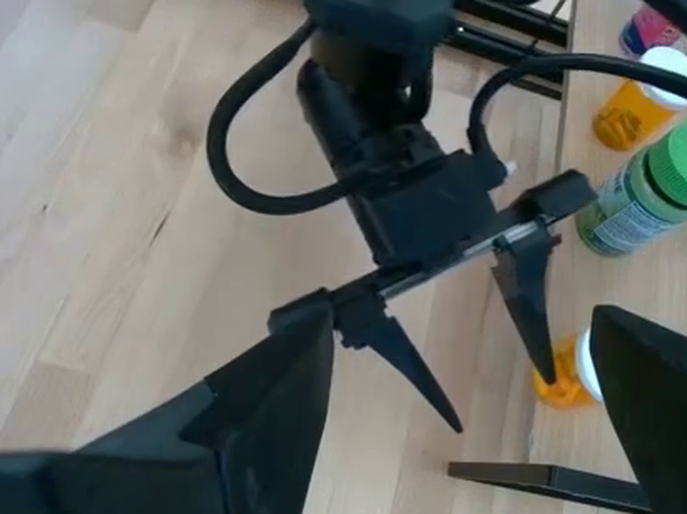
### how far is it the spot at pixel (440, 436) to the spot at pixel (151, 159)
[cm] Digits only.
33.9

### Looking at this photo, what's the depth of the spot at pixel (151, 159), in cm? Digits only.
48.7

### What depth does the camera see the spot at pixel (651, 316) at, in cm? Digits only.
33.0

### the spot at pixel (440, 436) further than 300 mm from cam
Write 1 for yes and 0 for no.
1

